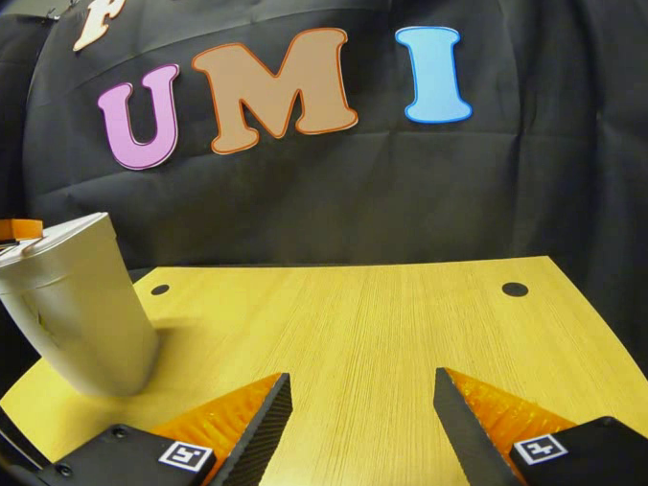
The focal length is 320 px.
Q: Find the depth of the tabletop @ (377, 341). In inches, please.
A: 18.3 in
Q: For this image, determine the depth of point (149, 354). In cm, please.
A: 44.4 cm
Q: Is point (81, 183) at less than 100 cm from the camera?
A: Yes
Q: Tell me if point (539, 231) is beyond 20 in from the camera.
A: Yes
